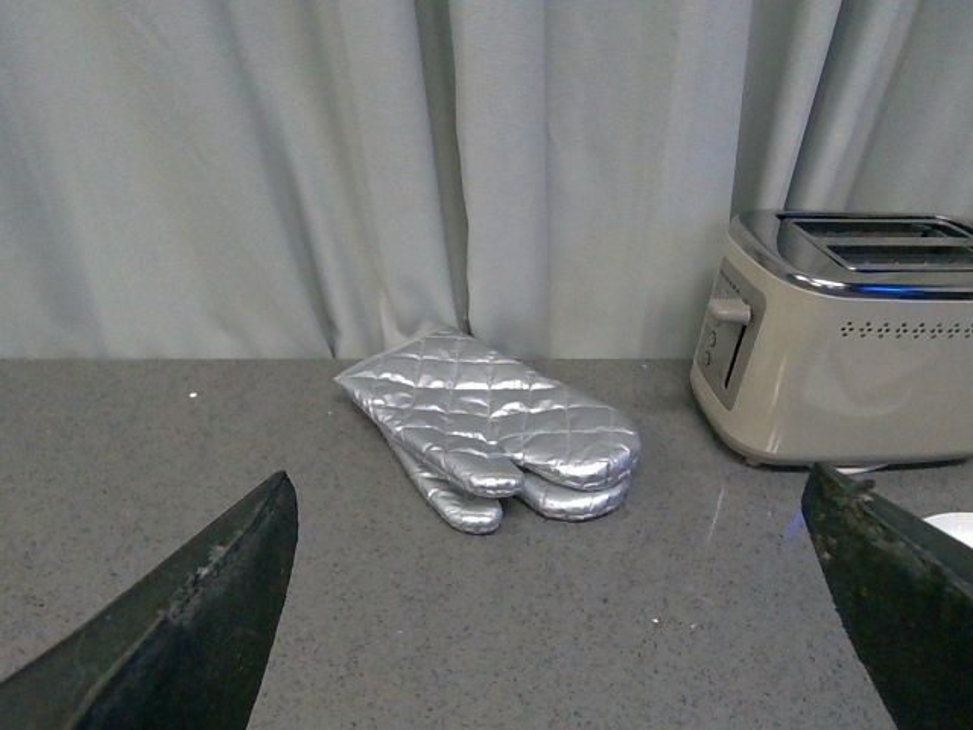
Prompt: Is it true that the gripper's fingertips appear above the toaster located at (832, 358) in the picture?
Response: No.

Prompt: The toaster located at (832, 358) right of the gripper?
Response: yes

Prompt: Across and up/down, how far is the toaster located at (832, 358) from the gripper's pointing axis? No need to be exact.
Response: Shift 25cm to the right and 15cm down.

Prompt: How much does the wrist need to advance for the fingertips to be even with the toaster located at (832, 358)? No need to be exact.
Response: Estimated 33cm.

